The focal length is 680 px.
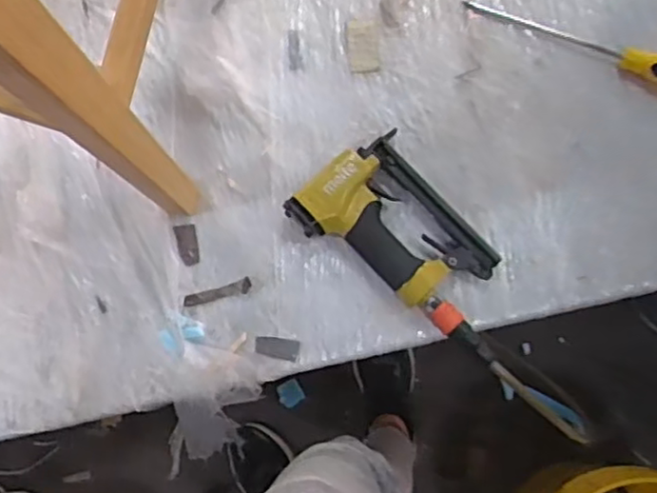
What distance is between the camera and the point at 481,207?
2.383 feet

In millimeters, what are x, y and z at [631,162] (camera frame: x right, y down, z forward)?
(319, -88, 728)

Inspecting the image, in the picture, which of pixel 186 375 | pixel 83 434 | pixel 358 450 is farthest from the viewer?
pixel 83 434

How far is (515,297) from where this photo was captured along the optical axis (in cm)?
72.0

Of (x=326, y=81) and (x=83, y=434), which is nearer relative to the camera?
(x=326, y=81)

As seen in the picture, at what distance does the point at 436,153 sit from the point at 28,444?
100.1 centimetres

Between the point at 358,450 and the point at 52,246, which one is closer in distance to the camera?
the point at 52,246

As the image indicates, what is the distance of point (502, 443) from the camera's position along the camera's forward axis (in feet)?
4.064

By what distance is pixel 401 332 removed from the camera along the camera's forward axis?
70.8 centimetres

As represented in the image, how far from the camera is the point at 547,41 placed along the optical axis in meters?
0.746

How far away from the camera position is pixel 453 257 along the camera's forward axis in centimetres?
70.4

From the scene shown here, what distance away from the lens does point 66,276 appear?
72.7 centimetres

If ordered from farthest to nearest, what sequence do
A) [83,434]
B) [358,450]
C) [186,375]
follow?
[83,434] > [358,450] > [186,375]

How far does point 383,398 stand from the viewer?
4.003ft

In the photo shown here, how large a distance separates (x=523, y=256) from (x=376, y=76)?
0.254m

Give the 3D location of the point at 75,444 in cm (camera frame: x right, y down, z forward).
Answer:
(-48.1, 37.7, 128.9)

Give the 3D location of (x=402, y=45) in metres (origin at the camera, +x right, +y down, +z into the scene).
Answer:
(0.083, -0.224, 0.766)

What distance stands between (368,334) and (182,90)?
0.336 meters

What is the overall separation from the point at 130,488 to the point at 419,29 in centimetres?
97.5

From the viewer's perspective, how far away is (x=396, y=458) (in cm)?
106.8

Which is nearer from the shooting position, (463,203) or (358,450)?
(463,203)

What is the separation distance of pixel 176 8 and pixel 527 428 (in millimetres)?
908

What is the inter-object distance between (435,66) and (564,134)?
0.156m
